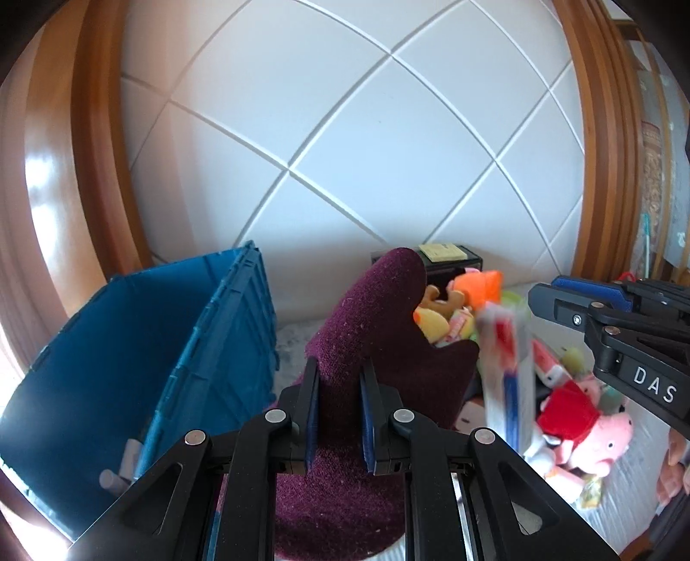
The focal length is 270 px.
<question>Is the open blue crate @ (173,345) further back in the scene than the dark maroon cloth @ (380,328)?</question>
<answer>Yes.</answer>
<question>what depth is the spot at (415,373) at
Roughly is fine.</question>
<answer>11 cm.</answer>
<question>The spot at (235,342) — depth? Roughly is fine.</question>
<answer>31 cm.</answer>
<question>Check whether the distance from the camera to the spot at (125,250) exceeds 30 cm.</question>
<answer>Yes.</answer>
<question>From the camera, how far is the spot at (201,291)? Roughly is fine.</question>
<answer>56 cm.</answer>
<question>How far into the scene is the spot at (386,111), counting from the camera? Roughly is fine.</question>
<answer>55 cm.</answer>
